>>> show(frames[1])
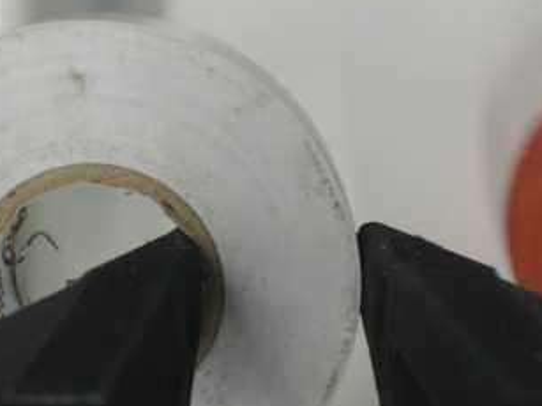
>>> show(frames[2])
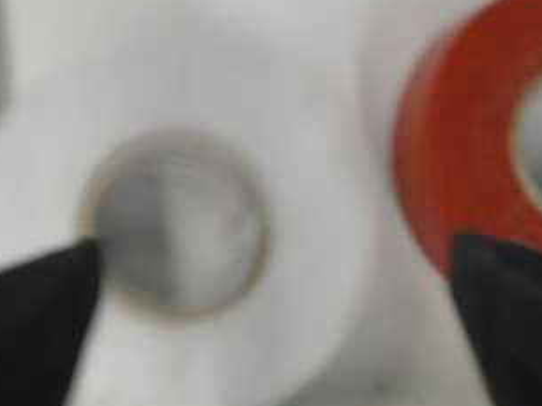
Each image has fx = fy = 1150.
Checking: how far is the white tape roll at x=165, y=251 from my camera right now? I'd estimate 9.1 inches.
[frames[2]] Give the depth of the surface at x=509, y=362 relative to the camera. I'd say 5.2 inches.
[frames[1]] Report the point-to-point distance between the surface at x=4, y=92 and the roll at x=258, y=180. Best guess: 1.3 inches.
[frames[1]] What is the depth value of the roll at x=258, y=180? Roughly 5.4 inches from the viewpoint.
